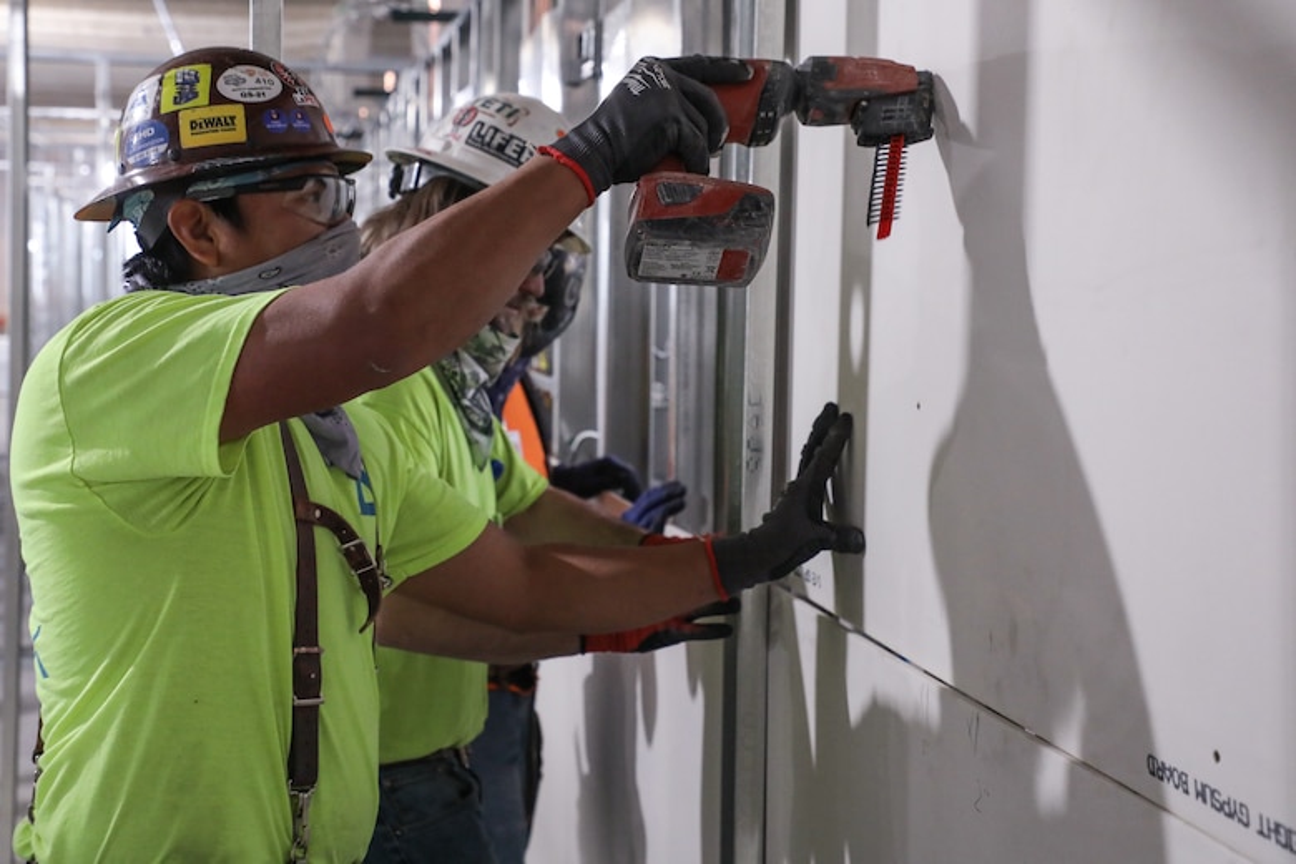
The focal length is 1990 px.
Input: What is the real-world size of the red power tool at pixel (x=755, y=117) at its longest?
Output: 1.1 ft
Input: How wide must the gripper open to fit around the black work glove at pixel (x=652, y=122)?
Output: 0.3 ft
Input: Can you tell whether the face mask at pixel (x=301, y=273) is broader than 0.47 ft?
Output: yes
Input: what's the real distance the red power tool at pixel (x=755, y=117) to the white hard hat at pixel (x=484, y=145)
Output: 2.4 ft
Input: Sanity check: how long is the clear safety glasses at pixel (x=299, y=198) really?
Output: 0.5 ft
